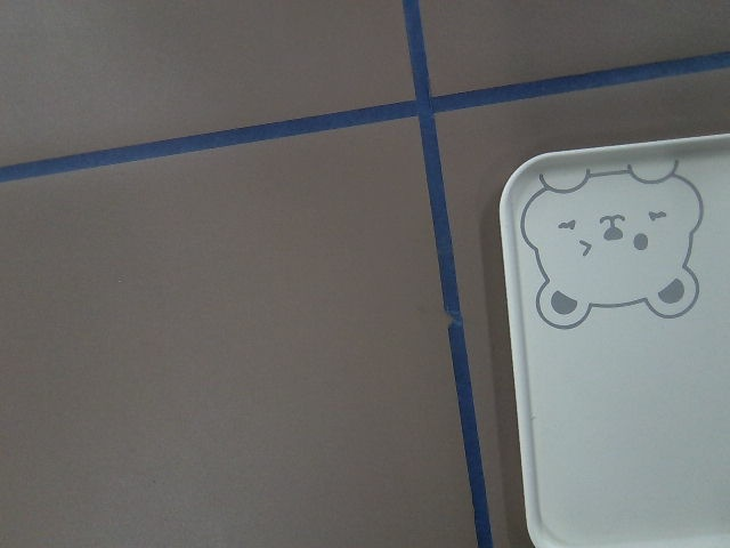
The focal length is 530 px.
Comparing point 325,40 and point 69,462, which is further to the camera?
point 69,462

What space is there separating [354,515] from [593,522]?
158 millimetres

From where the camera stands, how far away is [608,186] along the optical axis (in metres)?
0.33

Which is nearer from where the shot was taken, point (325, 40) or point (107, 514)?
point (325, 40)

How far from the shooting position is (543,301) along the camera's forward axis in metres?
0.34

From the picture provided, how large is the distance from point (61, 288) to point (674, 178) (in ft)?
1.32

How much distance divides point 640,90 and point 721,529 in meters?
0.29

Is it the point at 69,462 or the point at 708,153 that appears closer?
the point at 708,153

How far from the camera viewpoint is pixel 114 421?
0.36m

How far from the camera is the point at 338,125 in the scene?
339 mm

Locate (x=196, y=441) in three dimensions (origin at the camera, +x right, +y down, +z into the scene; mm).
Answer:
(-114, 111, 357)

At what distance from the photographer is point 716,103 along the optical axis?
32.8 centimetres

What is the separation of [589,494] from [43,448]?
1.208 feet

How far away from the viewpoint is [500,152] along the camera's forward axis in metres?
0.34

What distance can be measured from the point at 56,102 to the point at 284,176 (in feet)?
0.52

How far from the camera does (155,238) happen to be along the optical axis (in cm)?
34.9

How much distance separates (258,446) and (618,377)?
240 mm

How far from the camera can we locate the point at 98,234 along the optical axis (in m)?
0.35

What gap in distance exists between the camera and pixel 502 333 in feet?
1.13

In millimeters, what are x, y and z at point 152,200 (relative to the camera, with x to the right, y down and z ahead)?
(-139, -50, 347)

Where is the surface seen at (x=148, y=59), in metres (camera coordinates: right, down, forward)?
(-0.139, -0.139, 0.340)
